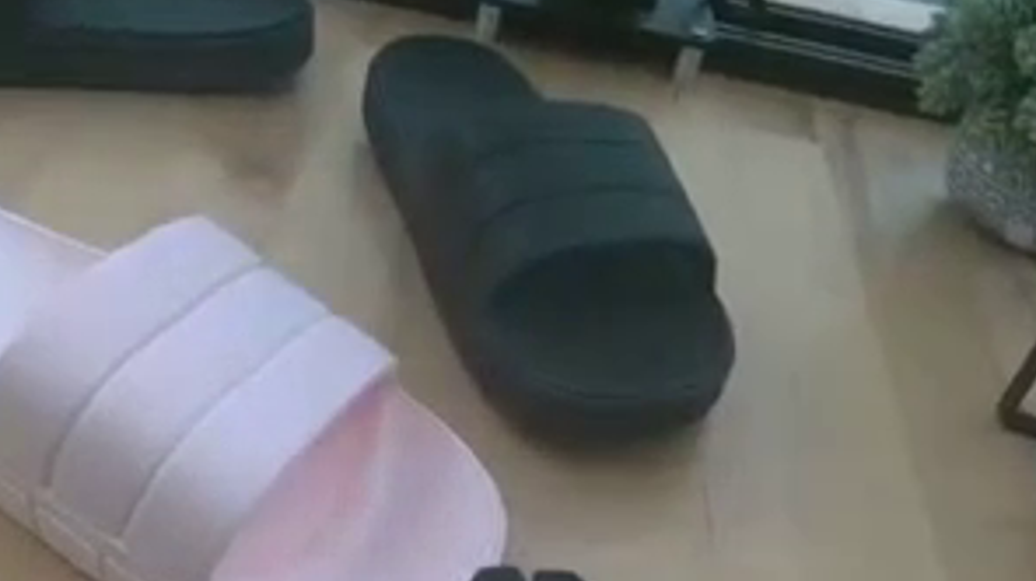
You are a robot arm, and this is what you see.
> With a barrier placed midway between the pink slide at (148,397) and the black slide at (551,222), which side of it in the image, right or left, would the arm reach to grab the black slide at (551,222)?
right
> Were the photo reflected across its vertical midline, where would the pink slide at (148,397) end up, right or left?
right
